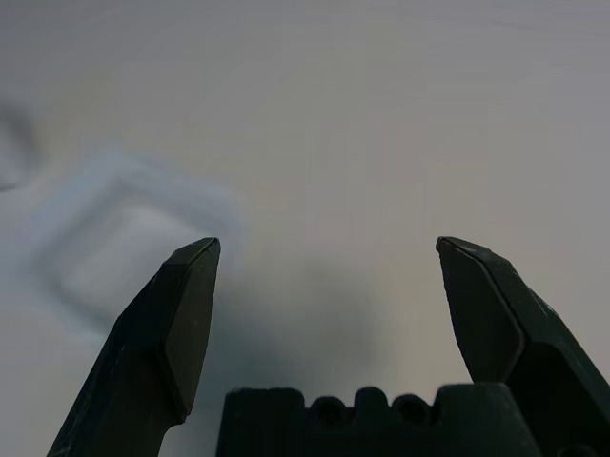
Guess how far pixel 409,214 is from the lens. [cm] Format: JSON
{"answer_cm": 24.1}

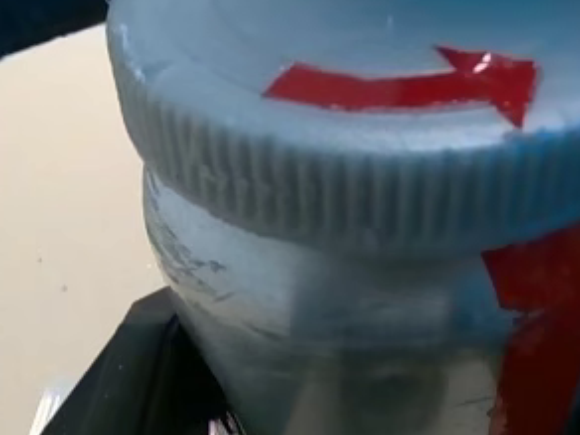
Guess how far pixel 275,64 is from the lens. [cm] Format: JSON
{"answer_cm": 7.5}

